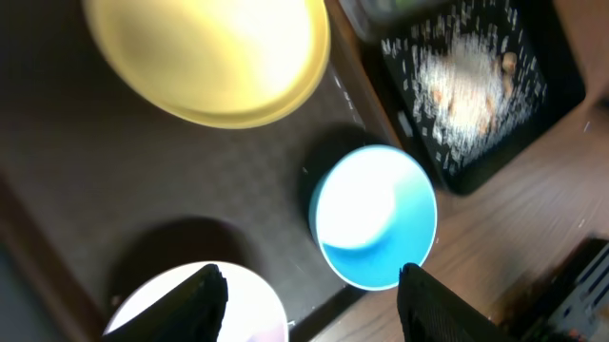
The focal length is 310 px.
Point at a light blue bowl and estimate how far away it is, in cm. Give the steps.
Pixel: (373, 213)
Edges: (326, 258), (424, 175)
Size in pixels = sqrt((424 - 326)**2 + (258 - 175)**2) = 128 px
True size ~ 11.5 cm
Distance from the camera = focal length * true size / size in pixels = 310 * 11.5 / 128 = 27.9 cm
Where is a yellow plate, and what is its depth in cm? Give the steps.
Pixel: (223, 58)
Edges: (110, 64), (326, 64)
Size in pixels = 326 - 110 = 216 px
True size ~ 16.9 cm
Distance from the camera = focal length * true size / size in pixels = 310 * 16.9 / 216 = 24.3 cm
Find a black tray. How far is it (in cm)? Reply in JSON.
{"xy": [463, 176], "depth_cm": 35.2}
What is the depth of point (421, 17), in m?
0.339
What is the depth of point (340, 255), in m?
0.285
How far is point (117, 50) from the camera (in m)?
0.224
